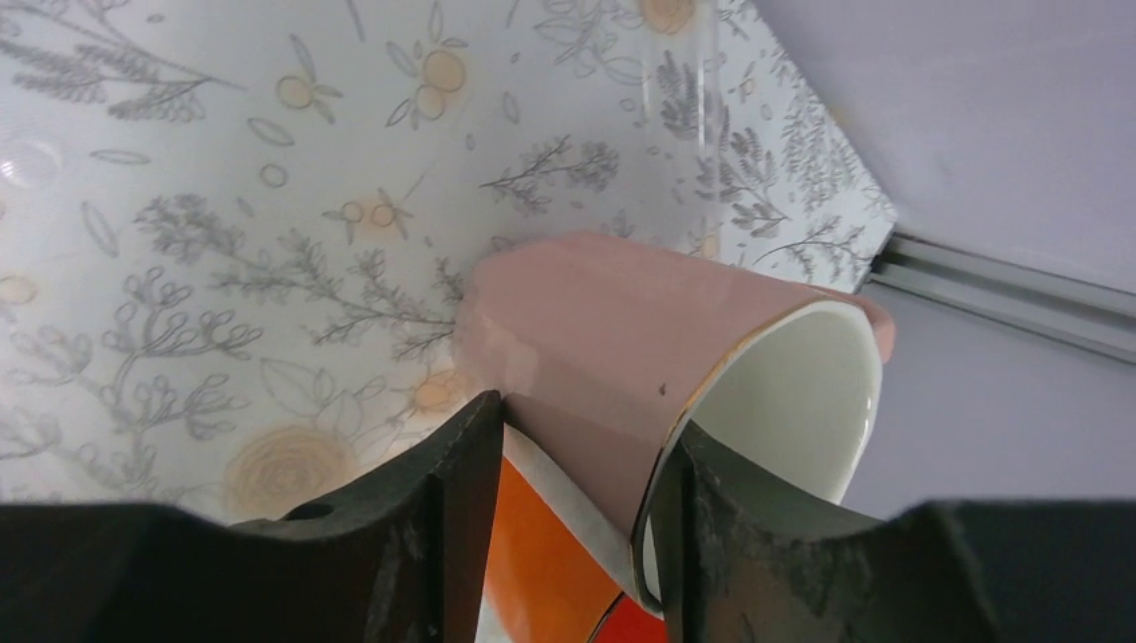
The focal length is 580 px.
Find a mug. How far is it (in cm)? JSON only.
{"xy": [628, 338], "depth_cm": 12.6}
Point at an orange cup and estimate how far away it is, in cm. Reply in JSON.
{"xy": [557, 602], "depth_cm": 17.2}
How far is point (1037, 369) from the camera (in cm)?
32.0
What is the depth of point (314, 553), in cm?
4.5
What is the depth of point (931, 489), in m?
0.355
